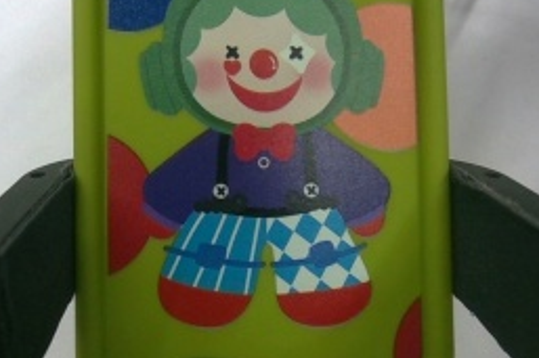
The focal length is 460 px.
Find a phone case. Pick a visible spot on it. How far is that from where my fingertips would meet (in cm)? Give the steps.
Where the fingertips would meet: pixel (259, 183), depth ~ 11.4 cm
Phone case: pixel (261, 155), depth ~ 8.3 cm
Forward = object depth - fingertip depth = 8.3 - 11.4 = -3.1 cm
Right of the fingertips ~ -0.2 cm
Down from the fingertips ~ -0.7 cm
Distance = sqrt(forward**2 + right**2 + down**2) = sqrt((-3.1)**2 + (-0.2)**2 + (-0.7)**2) = 3.2 cm
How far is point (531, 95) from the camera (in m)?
0.21
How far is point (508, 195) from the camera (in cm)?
7.4
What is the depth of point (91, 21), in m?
0.08
